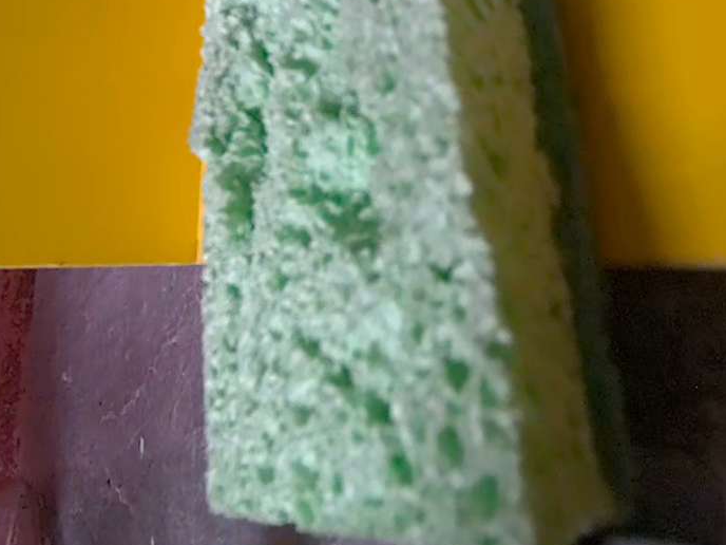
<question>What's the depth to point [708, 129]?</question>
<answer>6.3 centimetres.</answer>
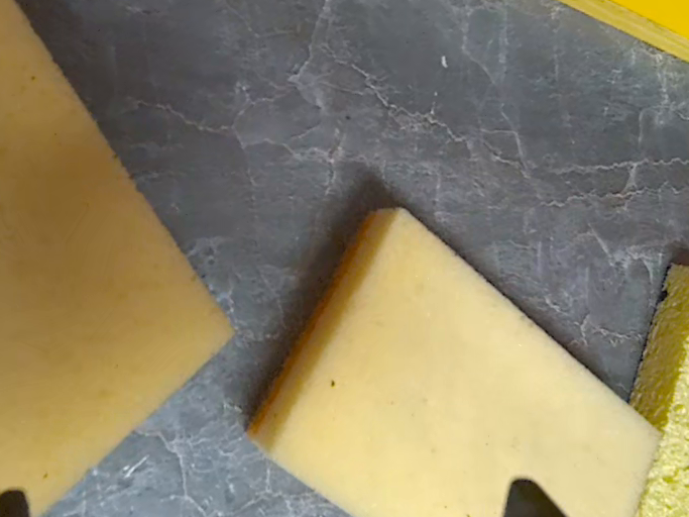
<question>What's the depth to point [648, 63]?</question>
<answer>26.6 centimetres.</answer>
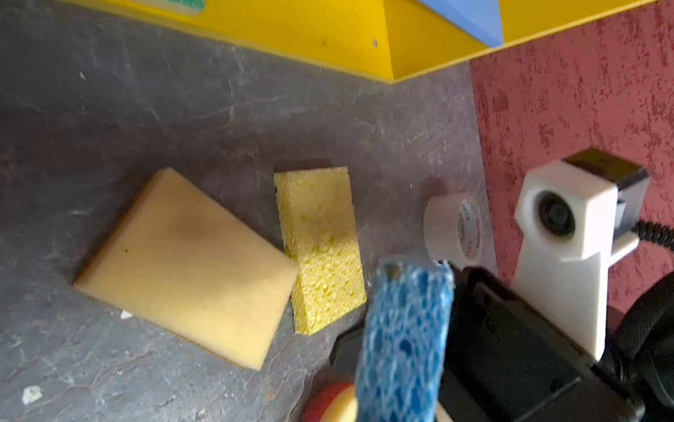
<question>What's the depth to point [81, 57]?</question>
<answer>22.6 centimetres.</answer>
